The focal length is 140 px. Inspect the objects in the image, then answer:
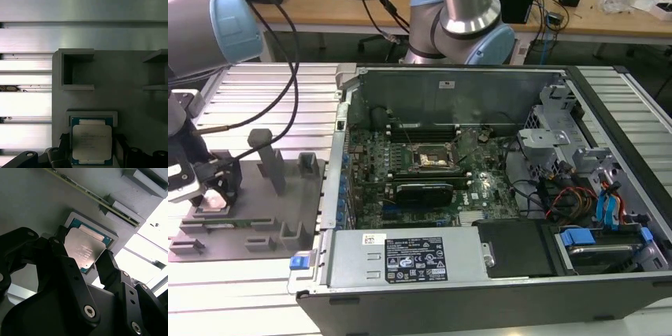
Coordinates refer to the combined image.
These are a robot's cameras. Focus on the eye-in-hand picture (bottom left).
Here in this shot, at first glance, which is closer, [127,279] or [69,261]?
[69,261]

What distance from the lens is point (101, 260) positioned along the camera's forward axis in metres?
0.149

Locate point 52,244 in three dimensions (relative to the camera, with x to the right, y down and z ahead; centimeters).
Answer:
(-2.4, -0.6, 10.4)

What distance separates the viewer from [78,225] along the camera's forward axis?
0.137m

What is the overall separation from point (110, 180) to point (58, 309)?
11.9cm

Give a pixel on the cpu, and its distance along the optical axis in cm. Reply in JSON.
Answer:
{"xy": [83, 252], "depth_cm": 15.0}

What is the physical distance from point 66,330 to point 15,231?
0.074m

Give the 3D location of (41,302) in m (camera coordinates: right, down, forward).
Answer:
(-0.020, 0.024, 0.064)

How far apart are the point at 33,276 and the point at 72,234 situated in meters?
0.089

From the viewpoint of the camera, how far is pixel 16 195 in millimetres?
130

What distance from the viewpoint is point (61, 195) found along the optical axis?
0.437 ft

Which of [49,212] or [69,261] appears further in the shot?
[49,212]

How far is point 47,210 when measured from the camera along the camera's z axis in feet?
0.458

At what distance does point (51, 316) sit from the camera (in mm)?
60

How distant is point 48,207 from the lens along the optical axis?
138 mm

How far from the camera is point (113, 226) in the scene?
0.152 meters

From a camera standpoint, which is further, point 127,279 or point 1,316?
point 127,279

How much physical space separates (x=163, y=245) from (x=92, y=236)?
98 mm
